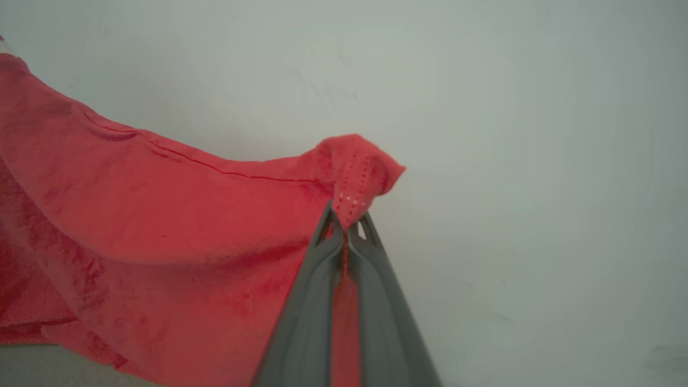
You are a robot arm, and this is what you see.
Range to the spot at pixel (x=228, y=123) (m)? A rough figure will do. 0.30 m.
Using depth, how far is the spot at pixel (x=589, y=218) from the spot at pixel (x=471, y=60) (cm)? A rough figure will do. 17 cm.
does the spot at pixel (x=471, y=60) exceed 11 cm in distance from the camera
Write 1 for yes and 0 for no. 1
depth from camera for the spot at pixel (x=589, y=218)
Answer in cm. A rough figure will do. 22 cm.
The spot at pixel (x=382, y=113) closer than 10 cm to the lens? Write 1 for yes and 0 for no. 0
